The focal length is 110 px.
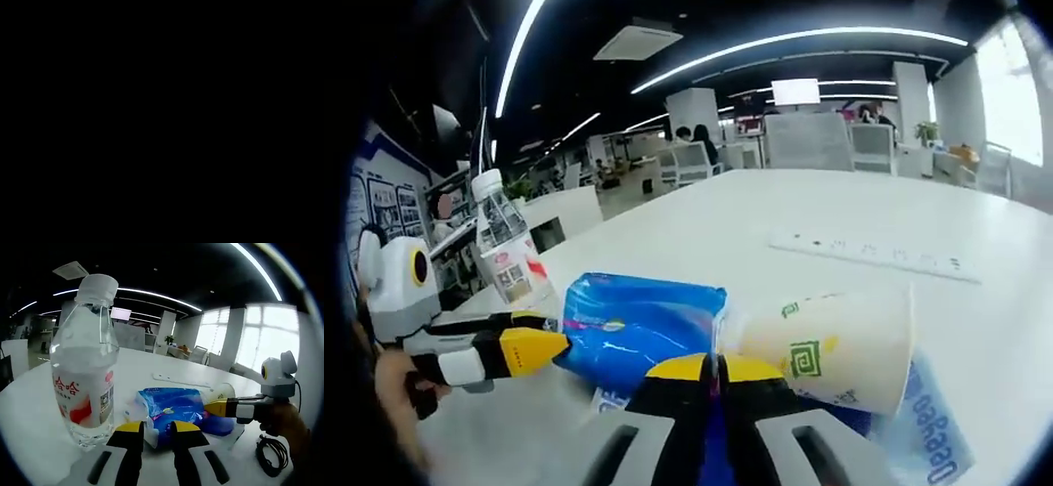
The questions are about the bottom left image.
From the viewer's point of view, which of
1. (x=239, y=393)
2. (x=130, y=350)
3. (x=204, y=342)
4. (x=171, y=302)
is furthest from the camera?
(x=171, y=302)

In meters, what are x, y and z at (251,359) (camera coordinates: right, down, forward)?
(2.102, -0.281, 1.782)

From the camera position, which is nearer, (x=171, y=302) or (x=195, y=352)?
(x=195, y=352)

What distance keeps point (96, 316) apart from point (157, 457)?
0.545 ft

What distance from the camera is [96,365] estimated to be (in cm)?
5.9

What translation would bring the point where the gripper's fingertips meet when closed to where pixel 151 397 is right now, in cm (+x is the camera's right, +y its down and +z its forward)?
(-0.8, -1.4, 3.0)

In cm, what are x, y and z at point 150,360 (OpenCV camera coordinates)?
(-5.5, -6.7, 64.4)

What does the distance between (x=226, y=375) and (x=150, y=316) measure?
5.599 m

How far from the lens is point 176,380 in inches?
16.35

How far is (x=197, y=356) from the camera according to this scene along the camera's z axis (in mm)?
2531

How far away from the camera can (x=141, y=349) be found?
1385 millimetres

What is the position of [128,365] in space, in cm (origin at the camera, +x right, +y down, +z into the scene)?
(-13.3, -2.6, 45.2)

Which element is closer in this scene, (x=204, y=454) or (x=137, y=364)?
(x=204, y=454)

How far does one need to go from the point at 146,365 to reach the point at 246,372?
2449 mm

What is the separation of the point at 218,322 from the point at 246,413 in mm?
3975

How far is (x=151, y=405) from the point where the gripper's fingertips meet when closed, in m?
0.022

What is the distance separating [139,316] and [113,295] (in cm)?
598.9

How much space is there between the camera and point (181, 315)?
5.385 metres

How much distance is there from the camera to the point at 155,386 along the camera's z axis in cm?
32.1

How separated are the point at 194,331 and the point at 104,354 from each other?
201.56 inches

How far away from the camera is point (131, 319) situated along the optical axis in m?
5.148

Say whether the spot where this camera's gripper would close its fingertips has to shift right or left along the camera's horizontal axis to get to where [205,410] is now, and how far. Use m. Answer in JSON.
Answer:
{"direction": "right", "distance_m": 0.084}

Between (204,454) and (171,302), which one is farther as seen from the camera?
(171,302)

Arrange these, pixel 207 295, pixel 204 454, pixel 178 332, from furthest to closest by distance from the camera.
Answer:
pixel 178 332 > pixel 207 295 > pixel 204 454

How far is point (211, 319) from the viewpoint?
136.64 inches

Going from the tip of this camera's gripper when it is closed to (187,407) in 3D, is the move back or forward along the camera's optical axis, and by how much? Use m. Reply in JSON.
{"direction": "forward", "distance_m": 0.039}

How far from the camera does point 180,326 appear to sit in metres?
5.941
